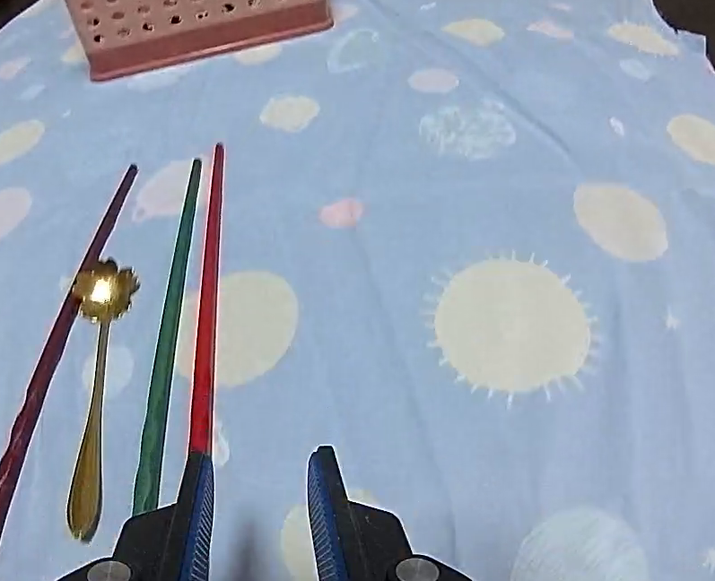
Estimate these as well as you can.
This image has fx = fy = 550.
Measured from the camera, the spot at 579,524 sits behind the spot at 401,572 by 8 centimeters.
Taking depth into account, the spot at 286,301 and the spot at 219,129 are 13 centimeters apart.
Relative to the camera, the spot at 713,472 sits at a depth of 16 centimeters.
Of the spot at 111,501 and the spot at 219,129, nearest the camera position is the spot at 111,501.
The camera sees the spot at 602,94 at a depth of 31 centimeters.
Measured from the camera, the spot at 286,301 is 21 centimeters away.
